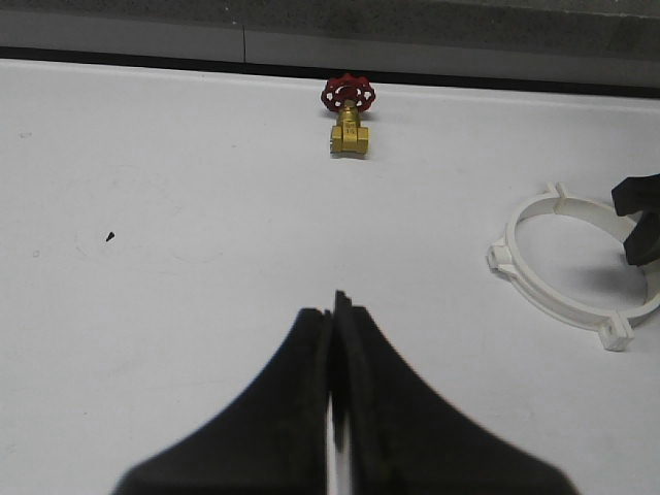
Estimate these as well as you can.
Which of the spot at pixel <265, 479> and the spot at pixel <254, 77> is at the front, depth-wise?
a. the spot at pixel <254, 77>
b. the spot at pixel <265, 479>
b.

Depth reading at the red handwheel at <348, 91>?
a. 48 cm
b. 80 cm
a.

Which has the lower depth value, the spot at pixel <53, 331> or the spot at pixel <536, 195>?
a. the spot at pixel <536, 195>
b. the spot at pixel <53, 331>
b.

